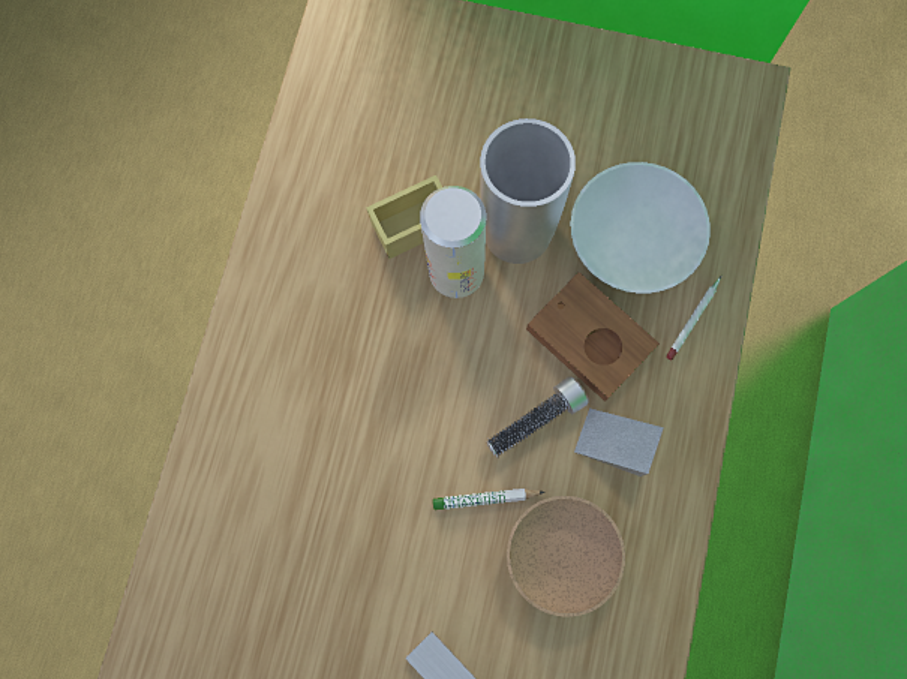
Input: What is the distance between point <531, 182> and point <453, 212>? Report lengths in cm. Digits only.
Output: 13.6
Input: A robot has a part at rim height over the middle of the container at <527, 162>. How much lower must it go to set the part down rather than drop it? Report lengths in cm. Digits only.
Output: 13.2
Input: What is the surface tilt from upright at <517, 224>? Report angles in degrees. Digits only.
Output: 1
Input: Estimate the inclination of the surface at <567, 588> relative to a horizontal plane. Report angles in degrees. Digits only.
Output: 26
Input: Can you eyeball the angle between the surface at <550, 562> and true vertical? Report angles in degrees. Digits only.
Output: 90
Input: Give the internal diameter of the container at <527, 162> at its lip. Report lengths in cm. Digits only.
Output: 6.8
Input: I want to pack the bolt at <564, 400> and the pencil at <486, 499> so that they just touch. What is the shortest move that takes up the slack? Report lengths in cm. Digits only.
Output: 3.1
